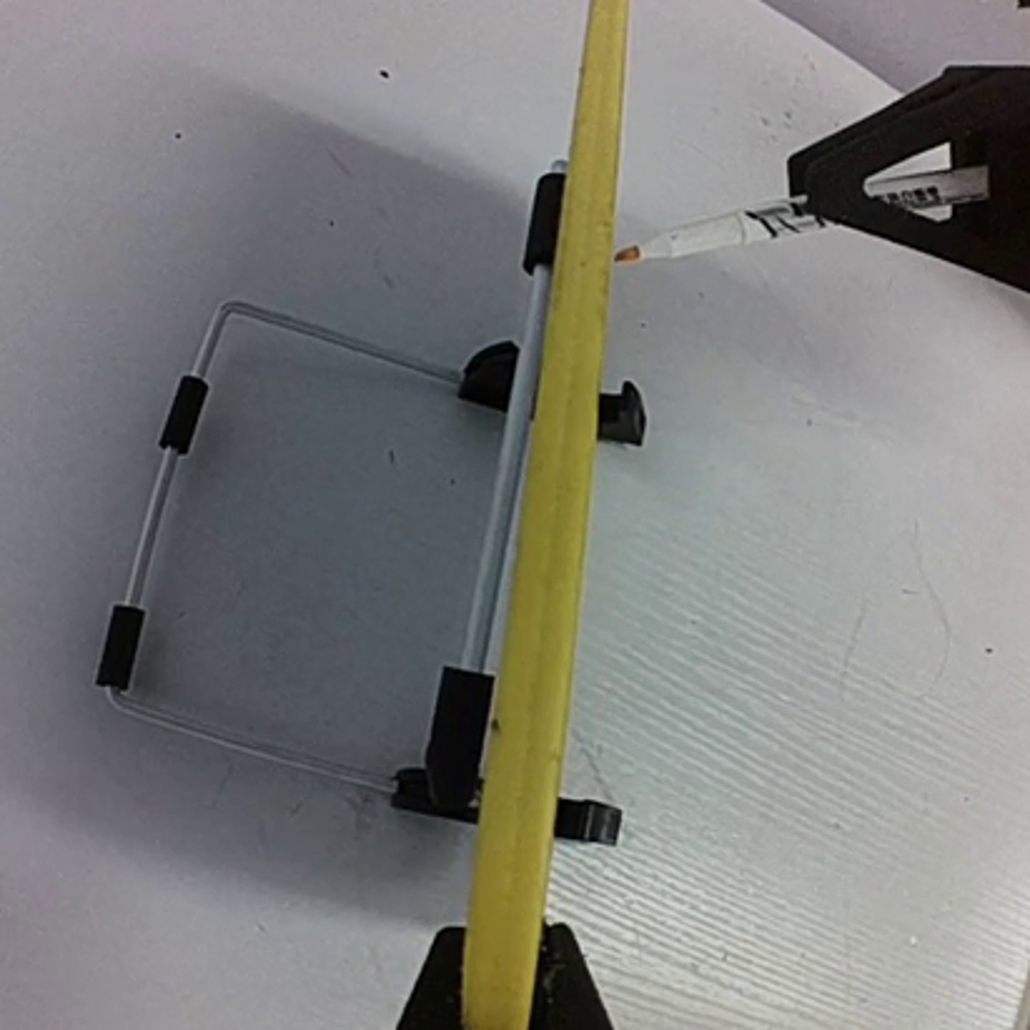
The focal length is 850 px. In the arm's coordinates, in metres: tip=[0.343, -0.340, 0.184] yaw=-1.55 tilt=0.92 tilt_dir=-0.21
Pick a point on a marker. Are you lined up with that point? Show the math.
Marker: pixel (775, 221)
Where the gripper would land if it went straight down: (353, 917)
Gap right in the image ≈ 0.084 m
Gap up in the image ≈ 0.173 m
Image right, in the arm's axes = (cos(yaw), sin(yaw)) = (cos(-1.55), sin(-1.55)) = (0.021, -1.000)
Image up, in the arm's axes = (-sin(yaw), cos(yaw)) = (1.000, 0.021)
Move = gap right · image right + gap up · image up = 0.084 · (0.021, -1.000) + 0.173 · (1.000, 0.021) = (0.175, -0.080) m
Target = tip + move = (0.343, -0.340) + (0.175, -0.080) = (0.518, -0.420) m
Distance to move = √(0.175² + (-0.080)²) = 0.192 m
Lined up (within 0.02 m)? 0.192 ≥ 0.02, so no
